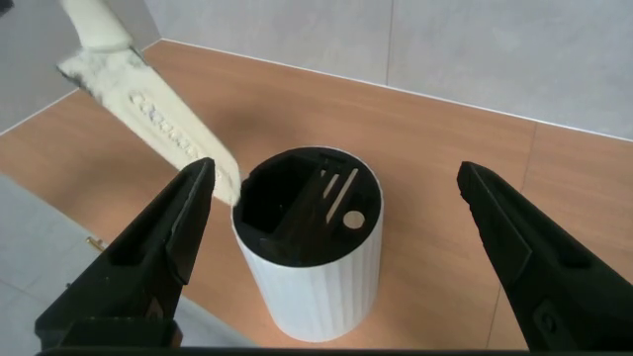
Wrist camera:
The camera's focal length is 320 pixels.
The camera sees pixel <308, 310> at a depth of 13.6 in.
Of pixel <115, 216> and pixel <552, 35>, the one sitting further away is pixel <115, 216>.
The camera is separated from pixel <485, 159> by 23.3 in.
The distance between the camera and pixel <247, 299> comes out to 18.3 in.
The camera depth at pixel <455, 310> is 16.9 in.
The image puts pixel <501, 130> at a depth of 24.6 in.
